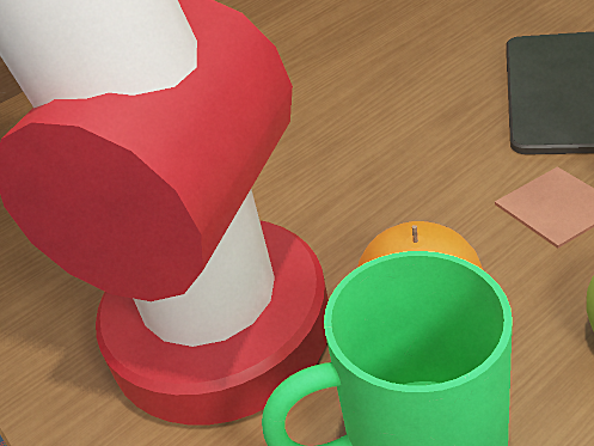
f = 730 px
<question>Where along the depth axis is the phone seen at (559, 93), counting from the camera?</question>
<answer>55.0 cm</answer>
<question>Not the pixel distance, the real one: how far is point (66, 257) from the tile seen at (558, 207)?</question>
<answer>30.3 cm</answer>
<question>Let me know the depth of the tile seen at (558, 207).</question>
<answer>46.9 cm</answer>
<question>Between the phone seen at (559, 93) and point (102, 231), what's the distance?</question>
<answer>37.8 cm</answer>
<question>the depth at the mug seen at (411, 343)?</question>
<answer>36.7 cm</answer>
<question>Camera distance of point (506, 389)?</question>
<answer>30.4 cm</answer>
